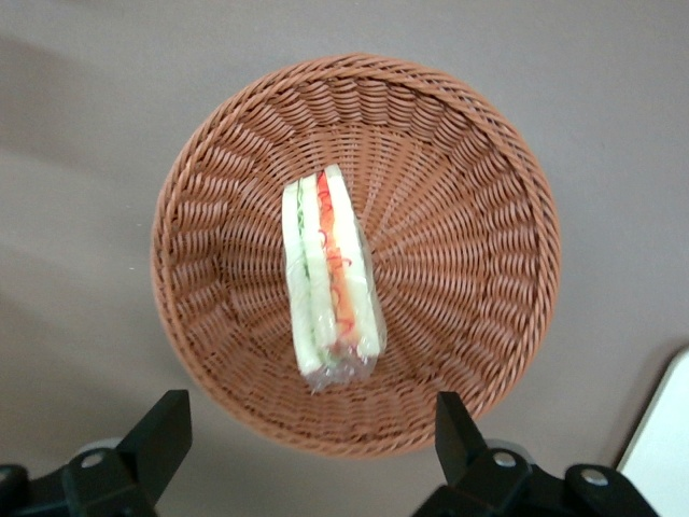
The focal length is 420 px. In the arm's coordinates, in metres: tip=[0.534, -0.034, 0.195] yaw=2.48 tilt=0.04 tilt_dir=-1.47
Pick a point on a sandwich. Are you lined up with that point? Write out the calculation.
Sandwich: pixel (327, 280)
Going straight down, the gripper lands at: (328, 340)
Offset right in the image ~ -0.001 m
Offset up in the image ~ 0.029 m
Image right, in the arm's axes = (cos(yaw), sin(yaw)) = (cos(2.48), sin(2.48)) = (-0.789, 0.614)
Image up, in the arm's axes = (-sin(yaw), cos(yaw)) = (-0.614, -0.789)
Move = offset right * image right + offset up * image up = -0.001 * (-0.789, 0.614) + 0.029 * (-0.614, -0.789) = (-0.017, -0.023) m
Goal = tip + move = (0.534, -0.034) + (-0.017, -0.023) = (0.517, -0.057) m
Distance to move = sqrt((-0.017)**2 + (-0.023)**2) = 0.029 m
Lined up (within 0.02 m)? 0.029 >= 0.02, so no
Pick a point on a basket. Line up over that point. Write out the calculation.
Basket: pixel (474, 214)
Going straight down, the gripper lands at: (328, 340)
Offset right in the image ~ 0.111 m
Offset up in the image ~ 0.066 m
Image right, in the arm's axes = (cos(yaw), sin(yaw)) = (cos(2.48), sin(2.48)) = (-0.789, 0.614)
Image up, in the arm's axes = (-sin(yaw), cos(yaw)) = (-0.614, -0.789)
Move = offset right * image right + offset up * image up = 0.111 * (-0.789, 0.614) + 0.066 * (-0.614, -0.789) = (-0.128, 0.016) m
Goal = tip + move = (0.534, -0.034) + (-0.128, 0.016) = (0.406, -0.018) m
Distance to move = sqrt((-0.128)**2 + 0.016**2) = 0.129 m
Lined up already (within 0.02 m)? 0.129 >= 0.02, so no
